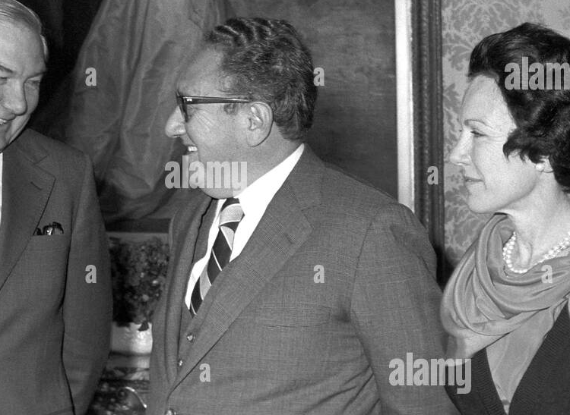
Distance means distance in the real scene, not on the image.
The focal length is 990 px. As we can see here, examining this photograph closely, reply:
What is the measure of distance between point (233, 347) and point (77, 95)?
2.81 m

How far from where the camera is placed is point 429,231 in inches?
170

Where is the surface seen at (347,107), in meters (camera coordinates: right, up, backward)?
(0.27, 0.44, -4.35)

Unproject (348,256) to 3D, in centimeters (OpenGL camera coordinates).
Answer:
(13, -10, -203)

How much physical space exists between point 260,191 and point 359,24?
2.32 metres

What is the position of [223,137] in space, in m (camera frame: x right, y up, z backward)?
(-0.13, 0.15, -2.09)

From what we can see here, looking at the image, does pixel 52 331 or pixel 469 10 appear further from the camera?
pixel 469 10

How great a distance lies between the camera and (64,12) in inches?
179

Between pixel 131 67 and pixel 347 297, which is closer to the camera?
pixel 347 297

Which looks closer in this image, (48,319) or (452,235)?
(48,319)

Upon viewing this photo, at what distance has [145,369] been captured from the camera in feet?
13.5

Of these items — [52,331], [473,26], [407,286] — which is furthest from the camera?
[473,26]

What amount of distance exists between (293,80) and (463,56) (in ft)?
7.49

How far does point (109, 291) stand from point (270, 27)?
0.88 m

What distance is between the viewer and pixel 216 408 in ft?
6.71

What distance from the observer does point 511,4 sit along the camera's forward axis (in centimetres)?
423

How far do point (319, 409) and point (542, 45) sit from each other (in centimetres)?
83

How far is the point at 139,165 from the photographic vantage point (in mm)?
4559

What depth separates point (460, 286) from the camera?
203cm

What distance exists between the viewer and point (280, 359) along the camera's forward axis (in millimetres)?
2022

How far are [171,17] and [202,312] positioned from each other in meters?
2.64

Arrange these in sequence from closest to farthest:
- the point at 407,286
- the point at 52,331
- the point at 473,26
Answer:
the point at 407,286 < the point at 52,331 < the point at 473,26

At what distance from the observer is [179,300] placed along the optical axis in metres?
2.18
